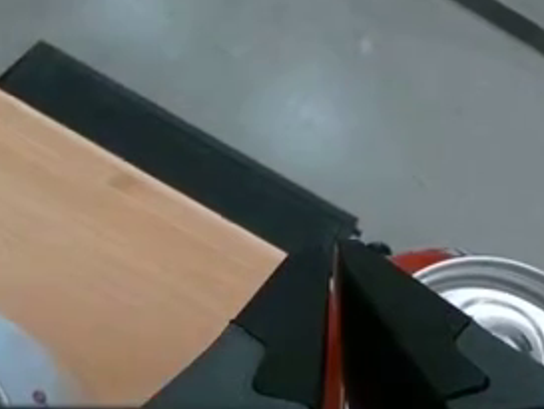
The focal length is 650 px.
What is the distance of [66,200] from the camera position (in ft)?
0.748

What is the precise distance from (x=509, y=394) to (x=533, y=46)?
64.10 inches

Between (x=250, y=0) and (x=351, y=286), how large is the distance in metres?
1.416

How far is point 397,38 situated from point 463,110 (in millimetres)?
222

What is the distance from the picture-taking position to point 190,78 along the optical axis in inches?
52.83

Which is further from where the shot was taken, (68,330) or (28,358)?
(68,330)

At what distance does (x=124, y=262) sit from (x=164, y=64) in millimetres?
1174

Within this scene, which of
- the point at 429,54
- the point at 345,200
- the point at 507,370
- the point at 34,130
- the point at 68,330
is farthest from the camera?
the point at 429,54

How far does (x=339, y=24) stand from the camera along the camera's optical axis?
1.444m

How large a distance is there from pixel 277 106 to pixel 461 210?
0.440 metres

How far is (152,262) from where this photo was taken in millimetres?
226

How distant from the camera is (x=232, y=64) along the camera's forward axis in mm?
1368

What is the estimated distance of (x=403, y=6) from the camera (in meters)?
1.491

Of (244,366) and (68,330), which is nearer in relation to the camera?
(244,366)

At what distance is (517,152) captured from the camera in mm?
1417

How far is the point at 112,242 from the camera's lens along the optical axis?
0.226 m

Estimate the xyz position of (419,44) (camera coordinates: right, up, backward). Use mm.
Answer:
(340, 368, -1463)

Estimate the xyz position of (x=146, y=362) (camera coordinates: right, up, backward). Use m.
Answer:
(-0.041, -0.051, -0.216)

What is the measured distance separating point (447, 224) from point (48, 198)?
1.190 metres

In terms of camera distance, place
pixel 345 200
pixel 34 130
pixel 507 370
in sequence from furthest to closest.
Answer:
pixel 345 200 > pixel 34 130 > pixel 507 370

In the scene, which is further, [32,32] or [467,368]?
[32,32]

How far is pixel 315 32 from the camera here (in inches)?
56.10

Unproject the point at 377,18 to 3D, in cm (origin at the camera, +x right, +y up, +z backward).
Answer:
(24.5, 43.0, -146.7)
